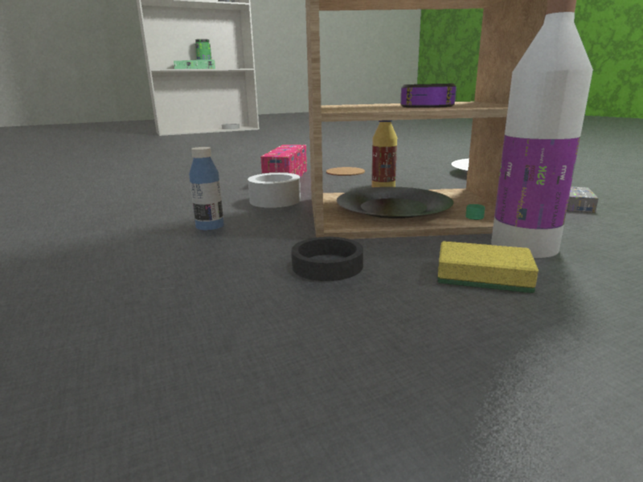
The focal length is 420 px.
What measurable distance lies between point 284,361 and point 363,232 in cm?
32.1

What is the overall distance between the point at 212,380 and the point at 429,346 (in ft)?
0.620

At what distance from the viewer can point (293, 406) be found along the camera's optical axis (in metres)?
0.310

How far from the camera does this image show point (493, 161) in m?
0.760

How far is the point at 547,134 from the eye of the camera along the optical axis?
20.01 inches

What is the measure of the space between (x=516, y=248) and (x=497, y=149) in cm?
29.4

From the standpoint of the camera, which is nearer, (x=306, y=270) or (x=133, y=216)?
(x=306, y=270)

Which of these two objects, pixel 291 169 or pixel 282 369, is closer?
pixel 282 369

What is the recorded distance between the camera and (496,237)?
1.944ft

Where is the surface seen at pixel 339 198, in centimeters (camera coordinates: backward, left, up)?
(-76.9, -3.3, 7.7)

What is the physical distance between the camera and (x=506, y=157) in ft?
1.816

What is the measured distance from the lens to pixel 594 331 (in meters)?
0.394

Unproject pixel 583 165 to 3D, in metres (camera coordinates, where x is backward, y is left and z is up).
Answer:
(-1.158, -0.722, 0.207)

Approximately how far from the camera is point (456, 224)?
665mm

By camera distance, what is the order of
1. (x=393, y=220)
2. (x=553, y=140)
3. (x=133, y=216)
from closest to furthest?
1. (x=553, y=140)
2. (x=393, y=220)
3. (x=133, y=216)

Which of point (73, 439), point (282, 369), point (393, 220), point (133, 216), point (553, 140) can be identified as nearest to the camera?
point (73, 439)

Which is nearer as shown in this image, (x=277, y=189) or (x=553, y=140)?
(x=553, y=140)

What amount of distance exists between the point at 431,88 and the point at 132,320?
51.3cm

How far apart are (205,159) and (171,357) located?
387 millimetres

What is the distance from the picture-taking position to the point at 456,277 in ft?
1.595

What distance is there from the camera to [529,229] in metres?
0.551

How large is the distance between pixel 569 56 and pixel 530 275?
25.6cm

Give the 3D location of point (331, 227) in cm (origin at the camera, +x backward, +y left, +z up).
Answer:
(-66.3, -1.6, 2.1)
